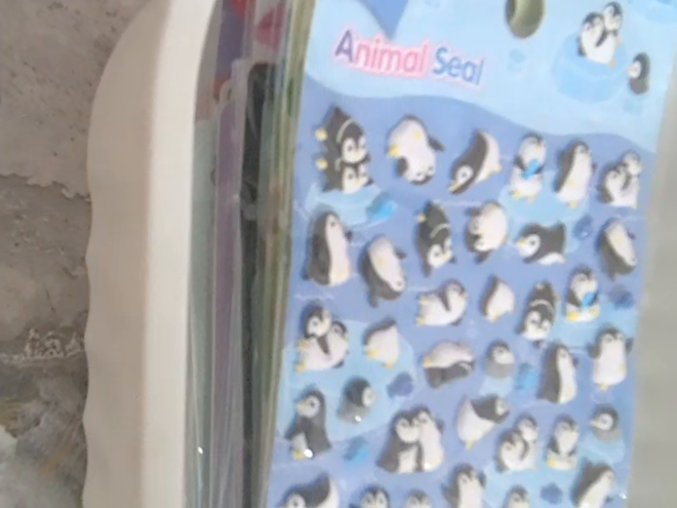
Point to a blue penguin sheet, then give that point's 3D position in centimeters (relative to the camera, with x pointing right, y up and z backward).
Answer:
[469, 368], at (2.1, -1.9, -13.4)

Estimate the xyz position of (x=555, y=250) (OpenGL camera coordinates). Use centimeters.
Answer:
(3.7, 0.0, -14.1)

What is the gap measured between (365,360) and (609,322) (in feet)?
0.184

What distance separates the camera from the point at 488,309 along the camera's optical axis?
134 millimetres

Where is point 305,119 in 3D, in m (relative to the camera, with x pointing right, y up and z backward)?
(-0.006, 0.019, -0.107)

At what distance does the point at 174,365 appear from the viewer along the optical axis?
7.9 cm

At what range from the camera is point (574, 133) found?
0.141 meters

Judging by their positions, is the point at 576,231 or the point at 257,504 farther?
the point at 576,231

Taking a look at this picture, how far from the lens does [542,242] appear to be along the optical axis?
139 mm

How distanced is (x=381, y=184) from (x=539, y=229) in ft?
0.118

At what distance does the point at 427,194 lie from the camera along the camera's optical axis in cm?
12.3

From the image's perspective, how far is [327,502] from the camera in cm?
11.8

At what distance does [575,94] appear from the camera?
13.9 centimetres

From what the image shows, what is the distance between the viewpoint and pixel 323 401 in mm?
116

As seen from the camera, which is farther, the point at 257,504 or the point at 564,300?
the point at 564,300

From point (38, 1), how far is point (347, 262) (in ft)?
0.257

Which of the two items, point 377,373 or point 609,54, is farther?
point 609,54
